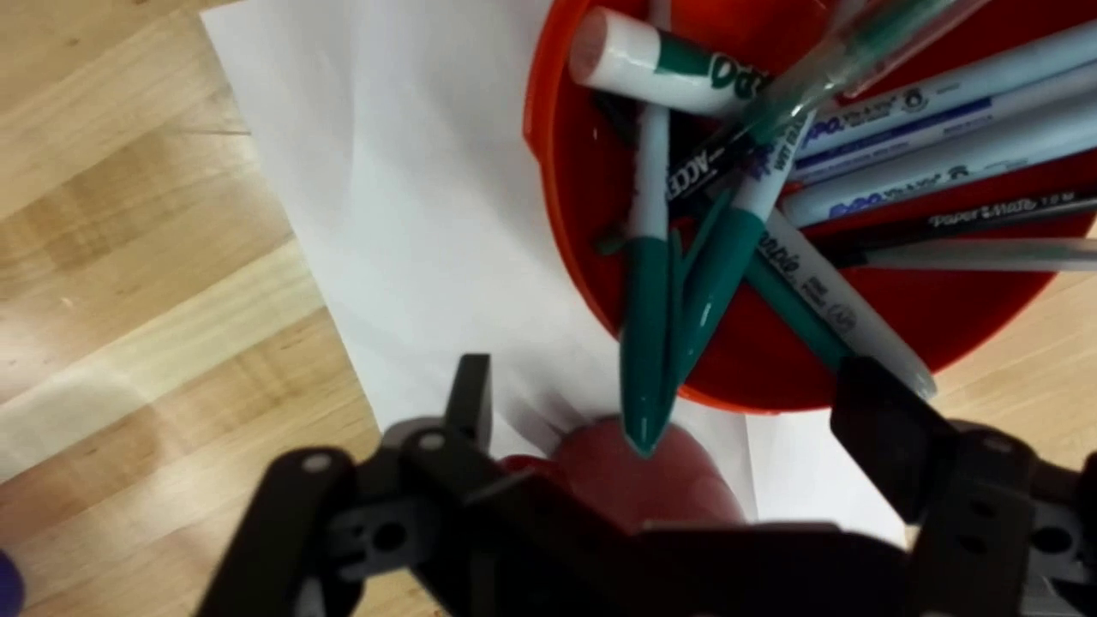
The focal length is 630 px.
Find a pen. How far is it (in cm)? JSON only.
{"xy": [645, 405], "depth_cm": 13.8}
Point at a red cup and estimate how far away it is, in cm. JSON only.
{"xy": [759, 375], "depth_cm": 17.3}
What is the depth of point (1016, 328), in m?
0.258
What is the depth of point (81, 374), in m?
0.237
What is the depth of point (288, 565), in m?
0.083
